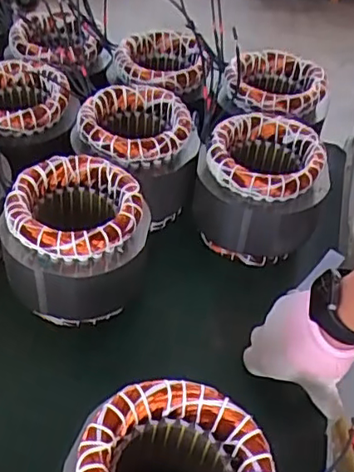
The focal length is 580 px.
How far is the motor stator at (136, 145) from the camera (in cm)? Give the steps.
Edge pixels: (84, 101), (184, 204)
Physical span: about 17.2 cm
Span in the image = sqrt((184 - 84)^2 + (204 - 101)^2) = 144 px
Depth = focal length * physical span / span in the image = 580 * 17.2 / 144 = 69.3 cm
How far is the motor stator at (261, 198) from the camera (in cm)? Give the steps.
Edge pixels: (260, 112), (260, 266)
Physical span: about 17.8 cm
Span in the image = 266 - 112 = 154 px
Depth = focal length * physical span / span in the image = 580 * 17.8 / 154 = 67.0 cm
